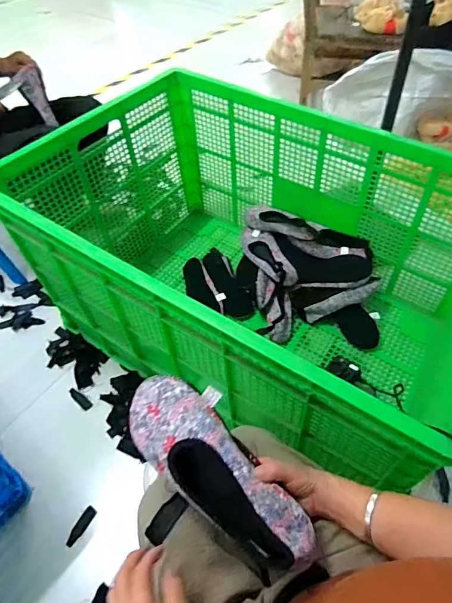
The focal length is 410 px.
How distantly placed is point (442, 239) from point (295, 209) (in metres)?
0.448

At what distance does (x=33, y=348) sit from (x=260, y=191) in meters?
0.830

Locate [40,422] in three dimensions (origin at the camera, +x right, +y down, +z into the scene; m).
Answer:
(-0.457, 0.296, 1.101)

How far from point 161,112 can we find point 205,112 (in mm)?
138

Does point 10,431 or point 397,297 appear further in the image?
point 397,297

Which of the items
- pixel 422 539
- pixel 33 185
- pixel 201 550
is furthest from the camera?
pixel 33 185

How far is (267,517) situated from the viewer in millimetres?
456

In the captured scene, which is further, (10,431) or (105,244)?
(105,244)

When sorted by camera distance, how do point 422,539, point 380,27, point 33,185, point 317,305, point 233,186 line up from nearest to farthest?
point 422,539 < point 33,185 < point 317,305 < point 233,186 < point 380,27

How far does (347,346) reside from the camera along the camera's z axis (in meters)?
1.171

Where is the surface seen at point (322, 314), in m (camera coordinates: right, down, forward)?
(0.289, 0.034, 1.183)

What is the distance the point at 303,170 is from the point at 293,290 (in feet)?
1.180

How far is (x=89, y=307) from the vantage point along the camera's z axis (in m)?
1.012

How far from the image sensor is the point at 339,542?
50.7 cm

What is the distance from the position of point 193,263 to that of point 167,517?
91.9cm

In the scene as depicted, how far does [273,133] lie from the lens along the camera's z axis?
44.33 inches

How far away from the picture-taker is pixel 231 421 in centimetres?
92.4

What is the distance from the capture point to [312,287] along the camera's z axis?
118.8 cm

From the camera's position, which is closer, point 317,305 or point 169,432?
point 169,432

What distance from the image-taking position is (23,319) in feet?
4.320

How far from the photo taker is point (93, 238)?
1.198 meters

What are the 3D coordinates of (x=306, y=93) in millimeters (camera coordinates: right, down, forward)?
(407, -1045, 1913)

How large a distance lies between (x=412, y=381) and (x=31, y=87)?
4.184 ft
